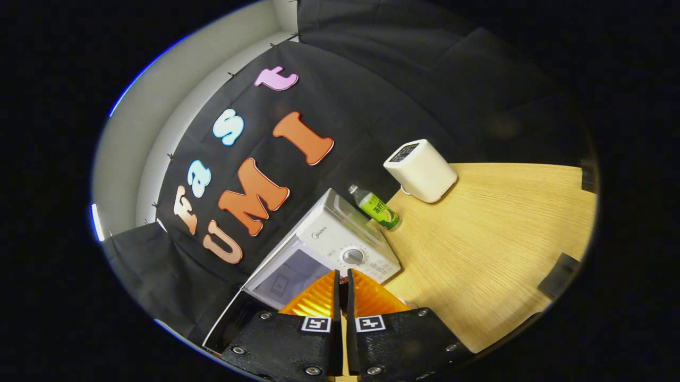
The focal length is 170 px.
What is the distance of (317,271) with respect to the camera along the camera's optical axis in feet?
1.937

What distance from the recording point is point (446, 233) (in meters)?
0.306

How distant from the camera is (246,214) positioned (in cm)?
77.3

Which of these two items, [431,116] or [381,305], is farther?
[431,116]

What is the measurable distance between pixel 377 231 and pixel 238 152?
0.764 m

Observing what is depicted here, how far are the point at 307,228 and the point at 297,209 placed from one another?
19.12 inches

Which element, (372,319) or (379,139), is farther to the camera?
(379,139)

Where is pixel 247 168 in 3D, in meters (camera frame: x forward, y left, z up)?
(0.733, 0.457, 0.146)

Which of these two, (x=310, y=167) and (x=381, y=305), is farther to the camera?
(x=310, y=167)

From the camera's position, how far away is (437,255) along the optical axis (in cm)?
28.0

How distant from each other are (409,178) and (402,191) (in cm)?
29.1

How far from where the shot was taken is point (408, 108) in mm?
671

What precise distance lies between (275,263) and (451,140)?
0.930 meters

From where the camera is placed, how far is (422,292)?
9.29 inches

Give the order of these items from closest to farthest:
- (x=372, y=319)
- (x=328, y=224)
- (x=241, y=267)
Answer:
(x=372, y=319) → (x=328, y=224) → (x=241, y=267)

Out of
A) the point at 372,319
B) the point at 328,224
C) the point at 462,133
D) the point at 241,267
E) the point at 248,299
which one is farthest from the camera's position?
the point at 241,267

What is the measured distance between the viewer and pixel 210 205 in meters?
0.770

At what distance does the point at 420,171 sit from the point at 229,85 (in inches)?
45.87

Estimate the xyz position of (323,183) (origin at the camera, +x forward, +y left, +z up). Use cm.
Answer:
(74.2, 8.0, 5.5)

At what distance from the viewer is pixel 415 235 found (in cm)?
39.4

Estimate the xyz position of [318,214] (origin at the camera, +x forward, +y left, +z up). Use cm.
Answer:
(29.4, 4.0, -3.9)

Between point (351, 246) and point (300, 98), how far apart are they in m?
0.773

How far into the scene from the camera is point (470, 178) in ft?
1.144
